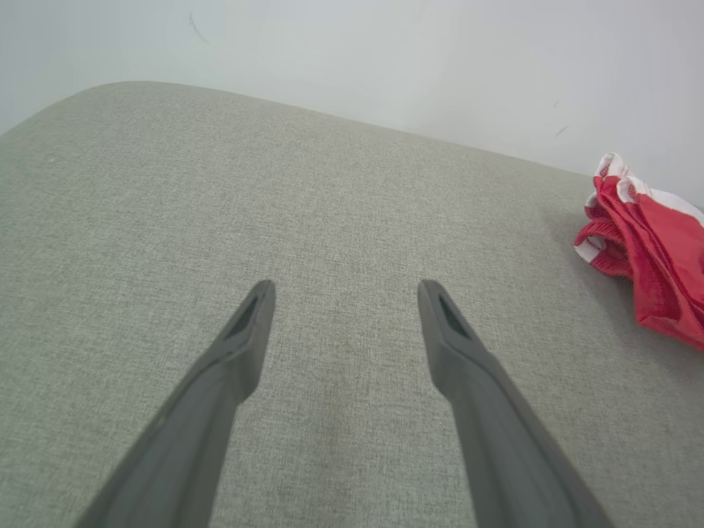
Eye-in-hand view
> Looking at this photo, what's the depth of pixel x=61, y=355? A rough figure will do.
157 millimeters
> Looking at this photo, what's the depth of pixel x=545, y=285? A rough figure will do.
243 millimeters
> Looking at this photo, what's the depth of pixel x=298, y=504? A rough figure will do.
142 millimeters
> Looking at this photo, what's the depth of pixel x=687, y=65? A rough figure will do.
481 millimeters
